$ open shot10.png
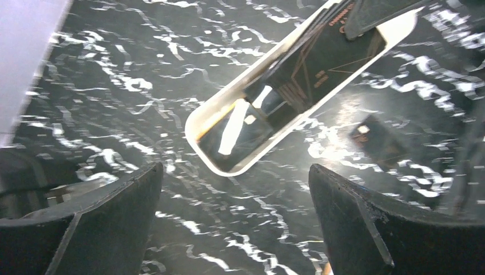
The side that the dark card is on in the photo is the right.
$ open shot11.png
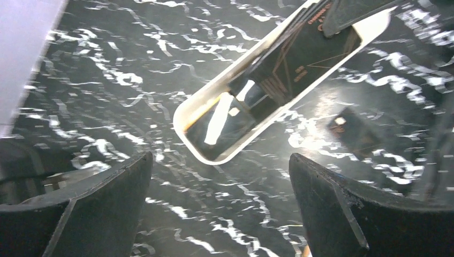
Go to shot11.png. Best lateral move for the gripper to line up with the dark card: right.
